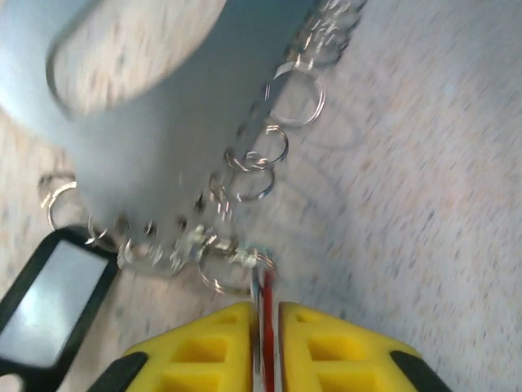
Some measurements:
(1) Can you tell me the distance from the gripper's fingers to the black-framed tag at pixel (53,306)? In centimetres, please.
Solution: Approx. 6.0 centimetres.
